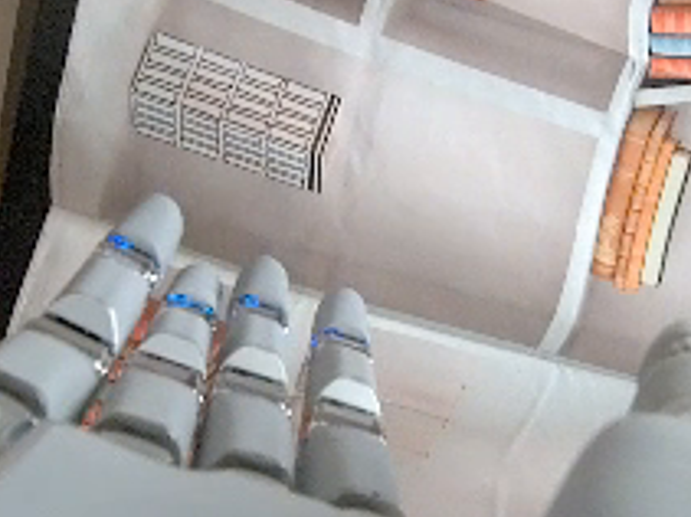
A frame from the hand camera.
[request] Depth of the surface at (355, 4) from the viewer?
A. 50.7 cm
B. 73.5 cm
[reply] A.
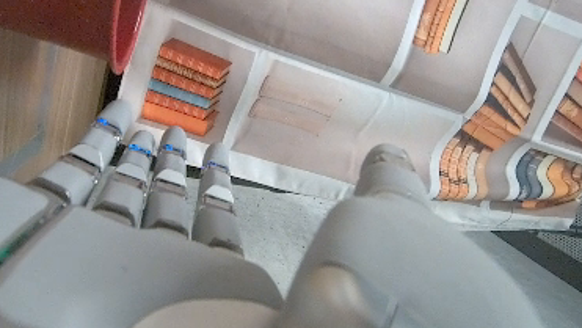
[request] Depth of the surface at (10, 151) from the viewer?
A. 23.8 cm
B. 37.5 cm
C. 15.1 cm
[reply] A.
